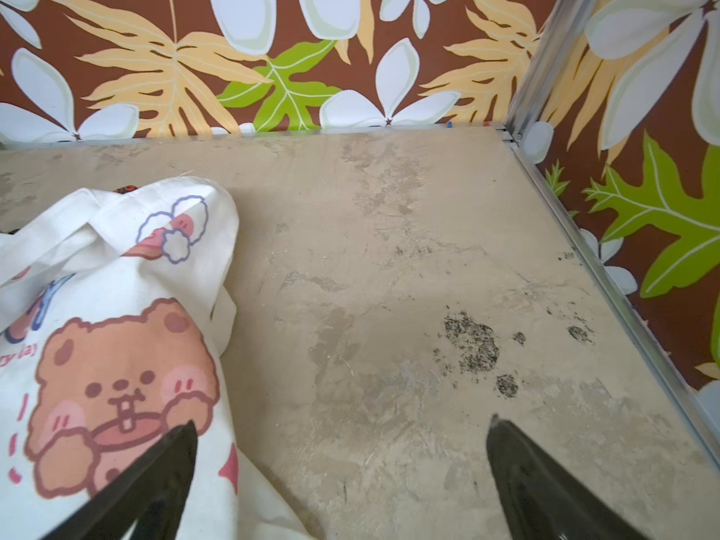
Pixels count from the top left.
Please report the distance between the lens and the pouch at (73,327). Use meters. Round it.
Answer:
0.17 meters
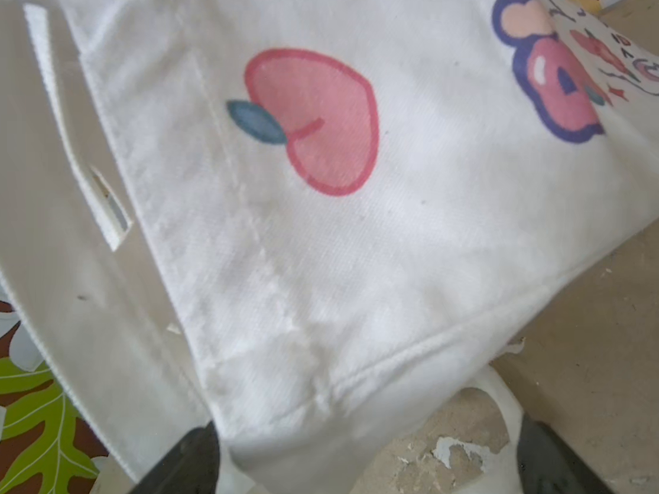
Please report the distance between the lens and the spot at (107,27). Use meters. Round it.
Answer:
0.10 meters
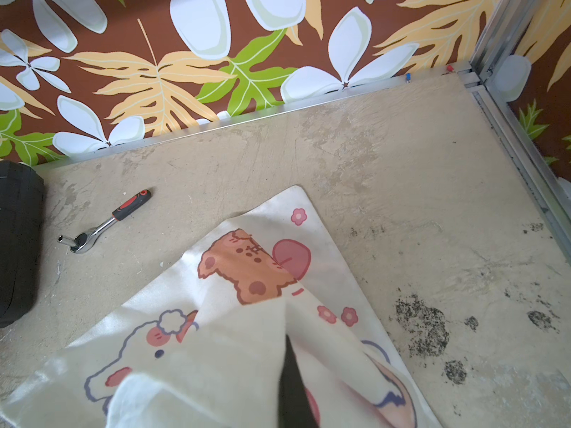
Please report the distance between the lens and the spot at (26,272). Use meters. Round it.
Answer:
0.35 meters
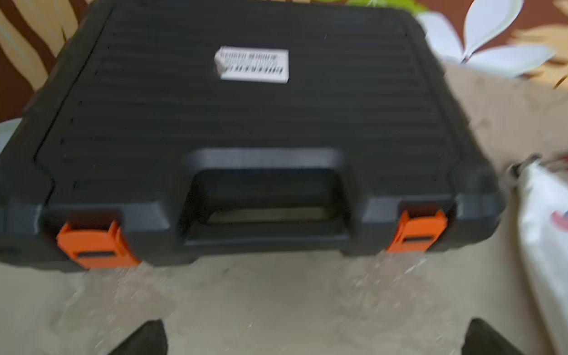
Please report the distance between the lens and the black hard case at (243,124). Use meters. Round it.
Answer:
0.24 meters
